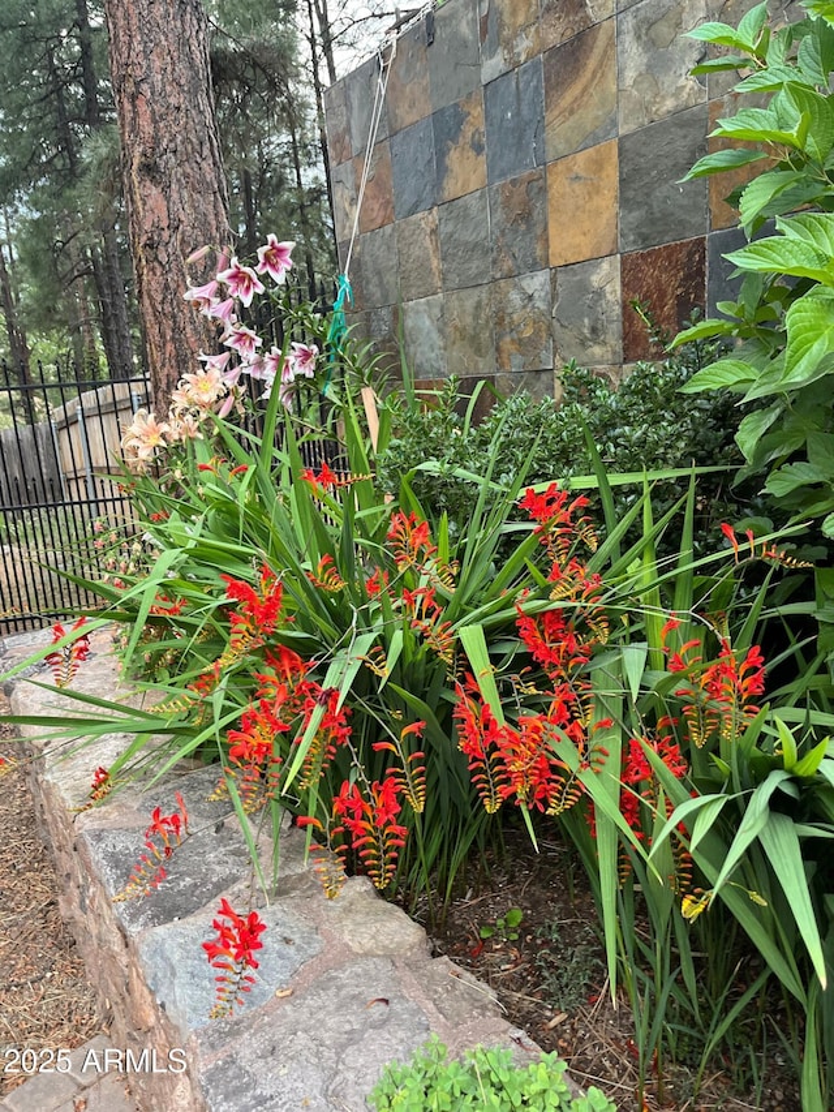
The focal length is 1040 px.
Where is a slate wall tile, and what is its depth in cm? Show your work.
Position in the image: (662, 181)
Endpoints: (647, 247), (679, 112)
Span in pixels = √((679 − 647)² + (247 − 112)²) = 139 px
Physical span ≈ 34.0 cm
Depth = focal length × physical span ÷ span in pixels = 1040 × 34.0 ÷ 139 = 254.4 cm
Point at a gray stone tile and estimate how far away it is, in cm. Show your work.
Position in the image: (194, 971)
Endpoints: (146, 980), (321, 940)
Span in pixels = √((321 − 146)² + (980 − 940)²) = 180 px
Physical span ≈ 28.2 cm
Depth = focal length × physical span ÷ span in pixels = 1040 × 28.2 ÷ 180 = 162.9 cm
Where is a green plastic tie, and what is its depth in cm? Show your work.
Position in the image: (338, 326)
Endpoints: (325, 393), (345, 274)
Span in pixels = √((345 − 325)² + (393 − 274)²) = 121 px
Physical span ≈ 30.0 cm
Depth = focal length × physical span ÷ span in pixels = 1040 × 30.0 ÷ 121 = 257.9 cm
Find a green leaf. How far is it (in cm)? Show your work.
Position in the image: (794, 881)
Endpoints: (772, 811), (824, 987)
Span in pixels = √((824 − 772)² + (987 − 811)²) = 184 px
Physical span ≈ 23.9 cm
Depth = focal length × physical span ÷ span in pixels = 1040 × 23.9 ÷ 184 = 135.1 cm
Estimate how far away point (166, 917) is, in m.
1.75
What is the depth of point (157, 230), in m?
3.38
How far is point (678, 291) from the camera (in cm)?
257.6
